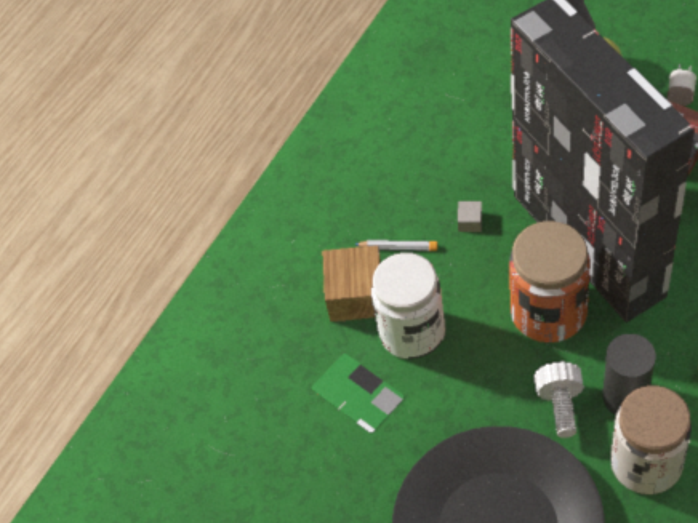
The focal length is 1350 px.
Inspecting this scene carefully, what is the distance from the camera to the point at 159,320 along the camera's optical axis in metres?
1.506

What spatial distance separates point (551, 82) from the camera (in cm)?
129.0

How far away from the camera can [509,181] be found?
5.106ft

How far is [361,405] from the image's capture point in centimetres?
142.0

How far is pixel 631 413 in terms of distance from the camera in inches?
49.72

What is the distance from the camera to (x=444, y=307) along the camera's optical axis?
4.835ft

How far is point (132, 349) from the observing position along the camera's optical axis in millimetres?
2608

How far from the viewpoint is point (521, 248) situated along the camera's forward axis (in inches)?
53.60

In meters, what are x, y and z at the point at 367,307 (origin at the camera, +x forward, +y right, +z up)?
(1.459, 0.020, -0.050)

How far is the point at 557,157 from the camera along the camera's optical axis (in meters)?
1.370

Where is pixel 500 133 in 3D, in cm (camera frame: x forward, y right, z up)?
(159.6, 17.9, 15.2)
